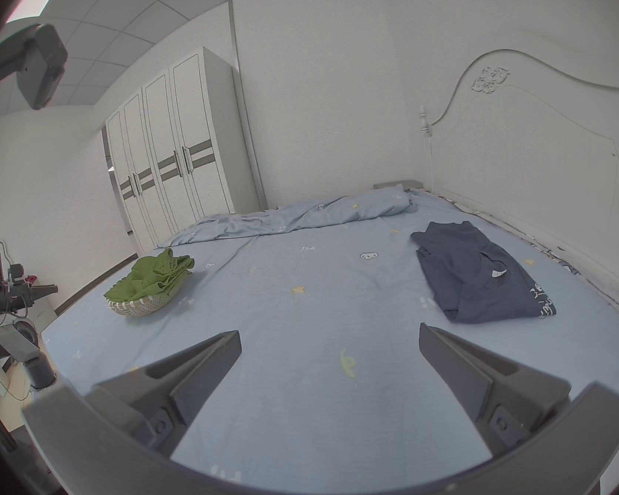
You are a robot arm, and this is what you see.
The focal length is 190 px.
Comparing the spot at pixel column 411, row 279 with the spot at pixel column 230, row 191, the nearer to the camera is the spot at pixel column 411, row 279.
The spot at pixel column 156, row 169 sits 1.52m from the camera.
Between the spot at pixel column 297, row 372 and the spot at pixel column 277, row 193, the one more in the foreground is the spot at pixel column 297, row 372.
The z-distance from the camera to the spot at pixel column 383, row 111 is 1.45m.
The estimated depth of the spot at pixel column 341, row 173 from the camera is 1.77m.
